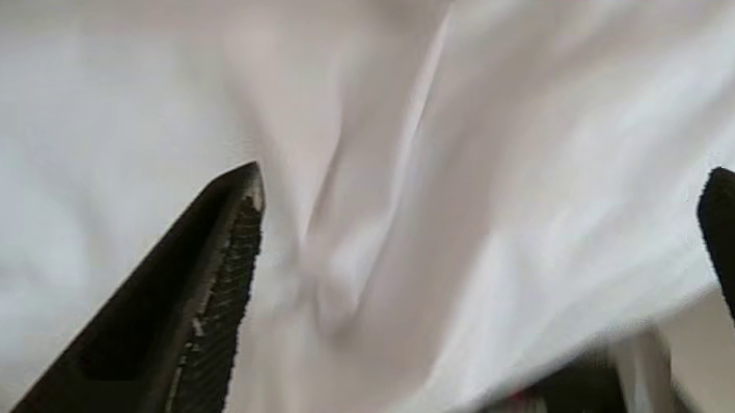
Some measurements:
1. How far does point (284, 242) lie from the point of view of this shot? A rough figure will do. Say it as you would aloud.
Twenty-nine centimetres
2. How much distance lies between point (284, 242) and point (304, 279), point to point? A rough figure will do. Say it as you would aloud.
Two centimetres
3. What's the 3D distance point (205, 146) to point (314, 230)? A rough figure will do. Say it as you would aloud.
Six centimetres
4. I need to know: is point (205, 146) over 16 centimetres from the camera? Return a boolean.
True
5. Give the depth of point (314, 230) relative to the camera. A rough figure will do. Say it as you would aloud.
Twenty-nine centimetres
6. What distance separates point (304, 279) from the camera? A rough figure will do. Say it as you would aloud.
Twenty-nine centimetres
